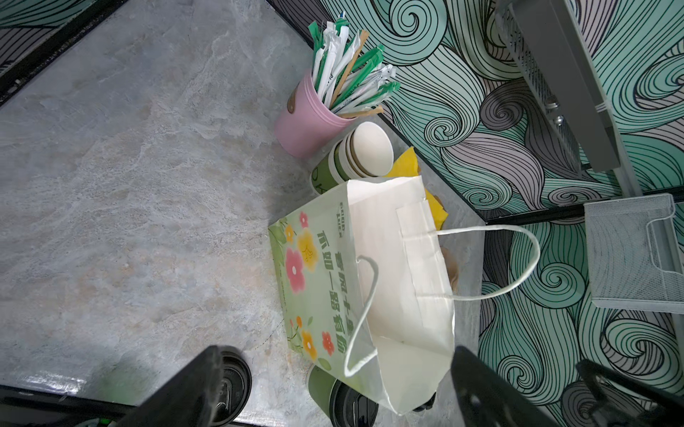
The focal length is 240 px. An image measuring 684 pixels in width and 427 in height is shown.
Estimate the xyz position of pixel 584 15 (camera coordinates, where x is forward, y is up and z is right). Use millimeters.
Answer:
(427, 338, 440)

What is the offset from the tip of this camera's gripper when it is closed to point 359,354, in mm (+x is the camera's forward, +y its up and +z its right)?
(134, -72, 21)

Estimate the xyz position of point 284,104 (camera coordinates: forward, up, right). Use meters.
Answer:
(0.514, 0.229, -0.113)

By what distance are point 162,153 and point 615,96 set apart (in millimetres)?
885

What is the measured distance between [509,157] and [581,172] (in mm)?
189

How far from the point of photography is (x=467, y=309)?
0.757 meters

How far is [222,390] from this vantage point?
0.340 metres

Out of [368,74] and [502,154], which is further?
[502,154]

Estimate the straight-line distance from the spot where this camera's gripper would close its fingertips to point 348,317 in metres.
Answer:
0.168

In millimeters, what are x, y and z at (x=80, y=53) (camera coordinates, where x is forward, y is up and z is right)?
(340, 220, -364)

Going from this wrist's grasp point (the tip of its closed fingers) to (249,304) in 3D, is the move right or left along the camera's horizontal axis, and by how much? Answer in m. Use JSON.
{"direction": "left", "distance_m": 0.149}

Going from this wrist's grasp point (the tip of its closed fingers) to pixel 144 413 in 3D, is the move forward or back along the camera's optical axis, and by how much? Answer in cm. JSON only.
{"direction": "back", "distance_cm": 3.5}

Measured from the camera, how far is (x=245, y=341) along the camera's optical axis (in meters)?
0.392

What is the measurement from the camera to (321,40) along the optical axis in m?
0.321

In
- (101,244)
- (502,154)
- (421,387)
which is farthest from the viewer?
(502,154)

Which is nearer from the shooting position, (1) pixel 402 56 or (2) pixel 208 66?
(2) pixel 208 66

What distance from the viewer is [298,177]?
1.645 feet

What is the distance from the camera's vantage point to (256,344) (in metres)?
0.401

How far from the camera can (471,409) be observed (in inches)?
3.26

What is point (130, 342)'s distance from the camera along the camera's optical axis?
0.315m

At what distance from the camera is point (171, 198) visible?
1.212 ft

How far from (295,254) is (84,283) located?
265 millimetres

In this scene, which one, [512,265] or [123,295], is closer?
[123,295]

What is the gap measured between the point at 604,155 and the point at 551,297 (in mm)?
475

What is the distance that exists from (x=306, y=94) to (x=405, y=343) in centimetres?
38.5

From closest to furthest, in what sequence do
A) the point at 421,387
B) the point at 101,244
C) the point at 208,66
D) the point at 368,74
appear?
the point at 421,387, the point at 101,244, the point at 368,74, the point at 208,66

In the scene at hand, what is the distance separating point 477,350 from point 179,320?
91.2cm
